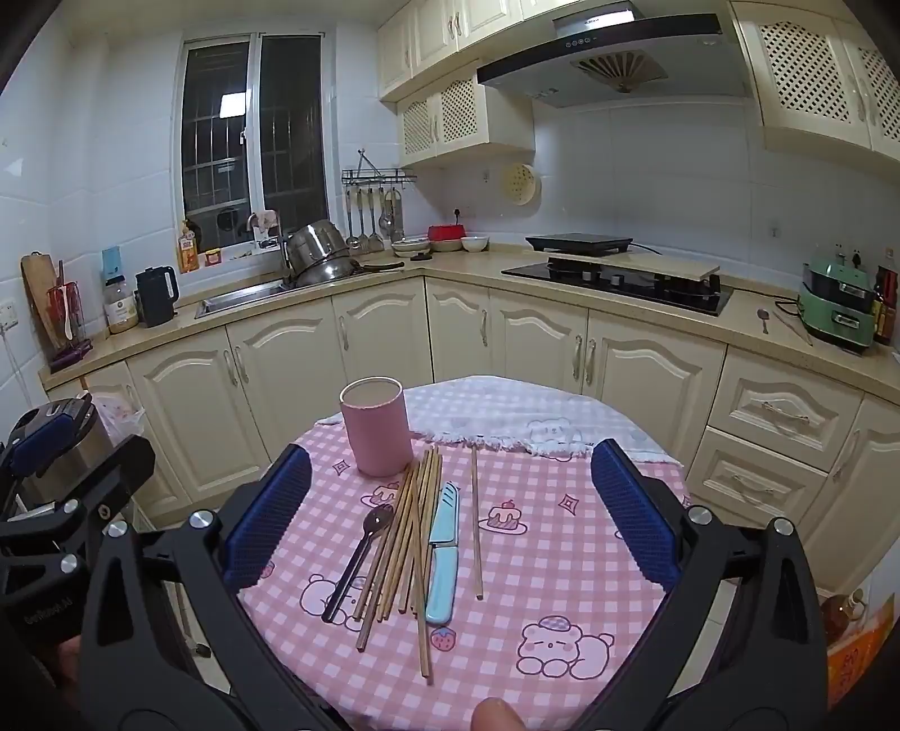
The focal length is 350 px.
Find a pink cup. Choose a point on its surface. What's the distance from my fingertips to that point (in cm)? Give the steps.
Where the fingertips would meet: at (456, 441), depth ≈ 12.9 cm
Pink cup: at (379, 425), depth ≈ 40.0 cm
Forward = object depth - fingertip depth = 40.0 - 12.9 = 27.1 cm
Right of the fingertips ≈ -8.8 cm
Down from the fingertips ≈ 5.8 cm
Total distance = √(forward² + right² + down²) = √(27.1² + (-8.8)² + 5.8²) = 29.1 cm
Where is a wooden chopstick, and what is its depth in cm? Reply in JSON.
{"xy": [476, 531], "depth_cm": 33.2}
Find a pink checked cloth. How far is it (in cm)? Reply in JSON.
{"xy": [567, 605], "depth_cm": 23.5}
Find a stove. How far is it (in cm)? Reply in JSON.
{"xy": [704, 295], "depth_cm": 84.3}
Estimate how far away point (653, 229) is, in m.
1.165
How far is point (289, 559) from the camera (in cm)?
29.1
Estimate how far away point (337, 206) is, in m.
1.749
